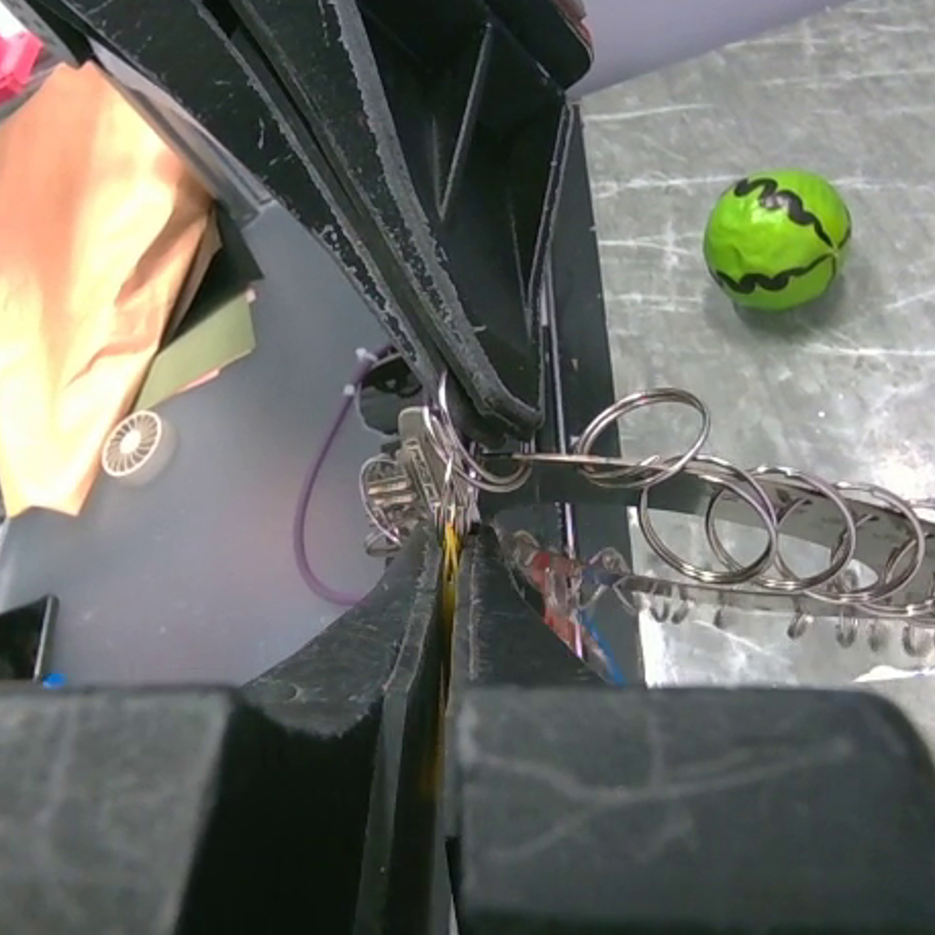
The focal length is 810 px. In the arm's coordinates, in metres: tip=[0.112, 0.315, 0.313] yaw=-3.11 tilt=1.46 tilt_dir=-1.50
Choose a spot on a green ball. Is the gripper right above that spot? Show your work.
Green ball: at (778, 231)
Going straight down, the gripper lands at: (716, 800)
Error right in the image ≈ 0.089 m
Error up in the image ≈ 0.273 m
Image right, in the arm's axes = (cos(yaw), sin(yaw)) = (cos(-3.11), sin(-3.11)) = (-1.000, -0.032)
Image up, in the arm's axes = (-sin(yaw), cos(yaw)) = (0.032, -1.000)
Move = error right × image right + error up × image up = 0.089 × (-1.000, -0.032) + 0.273 × (0.032, -1.000) = (-0.080, -0.276) m
Goal = tip + move = (0.112, 0.315) + (-0.080, -0.276) = (0.032, 0.039) m
Distance to move = √((-0.080)² + (-0.276)²) = 0.287 m
Lined up (within 0.02 m)? 0.287 ≥ 0.02, so no
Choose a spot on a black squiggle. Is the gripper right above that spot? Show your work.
Black squiggle: at (768, 282)
Going straight down, the gripper lands at: (716, 800)
Error right in the image ≈ 0.078 m
Error up in the image ≈ 0.261 m
Image right, in the arm's axes = (cos(yaw), sin(yaw)) = (cos(-3.11), sin(-3.11)) = (-1.000, -0.032)
Image up, in the arm's axes = (-sin(yaw), cos(yaw)) = (0.032, -1.000)
Move = error right × image right + error up × image up = 0.078 × (-1.000, -0.032) + 0.261 × (0.032, -1.000) = (-0.070, -0.263) m
Goal = tip + move = (0.112, 0.315) + (-0.070, -0.263) = (0.042, 0.052) m
Distance to move = √((-0.070)² + (-0.263)²) = 0.272 m
Lined up (within 0.02 m)? 0.272 ≥ 0.02, so no
